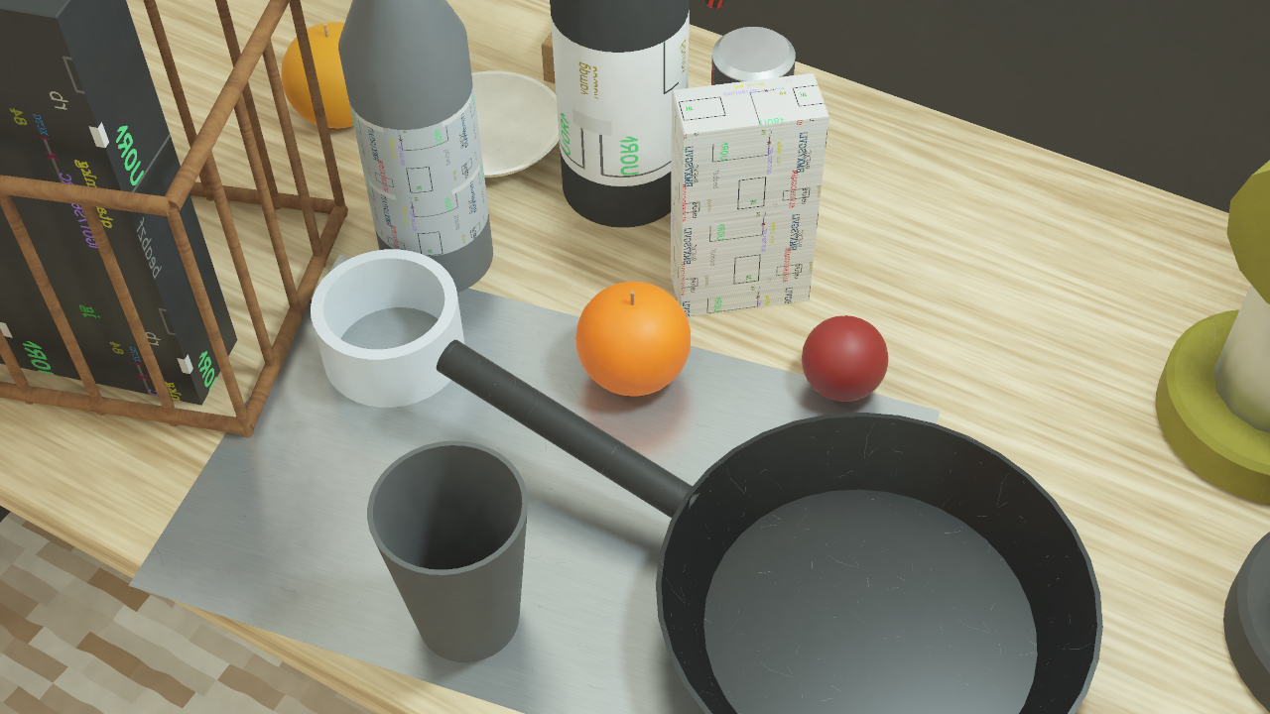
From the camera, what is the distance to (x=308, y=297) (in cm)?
103.6

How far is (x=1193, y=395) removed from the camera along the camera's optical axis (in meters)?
0.942

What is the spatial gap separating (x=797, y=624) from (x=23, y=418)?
0.500 metres

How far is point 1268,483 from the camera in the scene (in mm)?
914

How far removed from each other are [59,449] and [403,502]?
0.269 m

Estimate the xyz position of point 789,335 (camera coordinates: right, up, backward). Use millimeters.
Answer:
(101, 14, -1021)

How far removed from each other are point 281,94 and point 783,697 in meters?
0.462

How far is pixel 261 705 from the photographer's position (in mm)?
1875

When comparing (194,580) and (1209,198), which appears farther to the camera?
(1209,198)

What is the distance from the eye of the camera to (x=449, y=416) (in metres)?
0.982

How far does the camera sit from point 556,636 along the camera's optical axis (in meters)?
0.883

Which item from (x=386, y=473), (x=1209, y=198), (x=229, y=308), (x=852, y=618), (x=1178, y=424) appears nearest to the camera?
(x=386, y=473)

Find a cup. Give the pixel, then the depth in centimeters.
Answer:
(453, 530), 87.6 centimeters

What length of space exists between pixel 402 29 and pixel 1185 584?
1.800 ft

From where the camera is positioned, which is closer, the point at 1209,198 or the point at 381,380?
the point at 381,380

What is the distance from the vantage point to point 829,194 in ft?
3.616

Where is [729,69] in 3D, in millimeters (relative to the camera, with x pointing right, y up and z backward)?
(60, 181, -987)

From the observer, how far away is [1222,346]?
965mm
